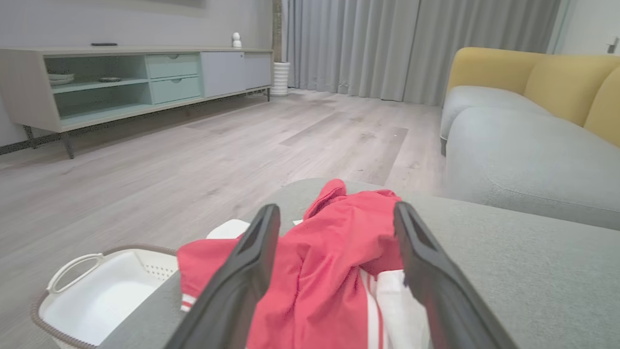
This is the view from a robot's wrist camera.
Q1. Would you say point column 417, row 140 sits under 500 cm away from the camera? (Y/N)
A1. Y

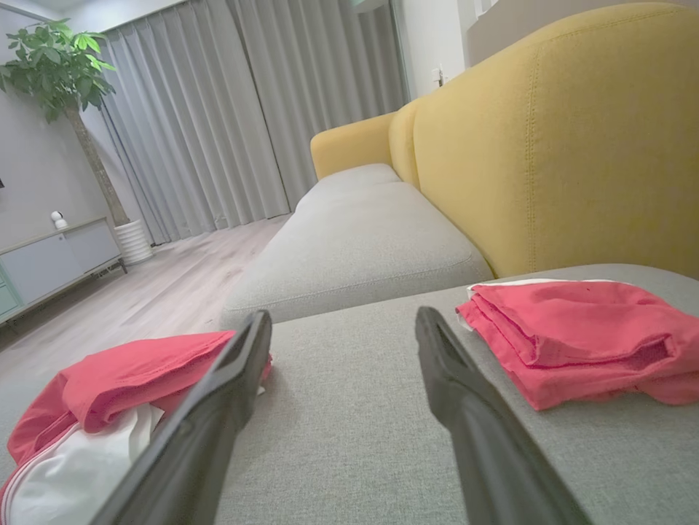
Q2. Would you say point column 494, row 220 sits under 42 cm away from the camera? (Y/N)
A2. N

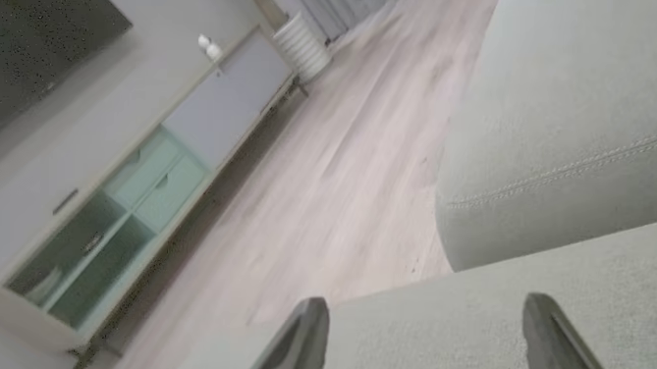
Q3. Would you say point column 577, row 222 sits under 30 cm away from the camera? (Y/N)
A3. N

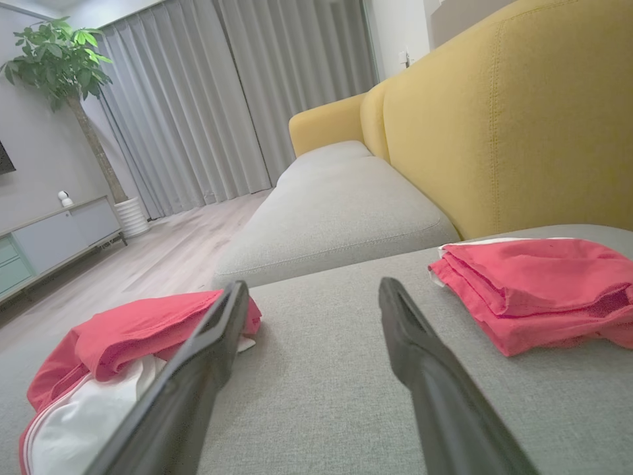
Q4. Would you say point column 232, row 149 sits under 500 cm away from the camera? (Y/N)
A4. Y

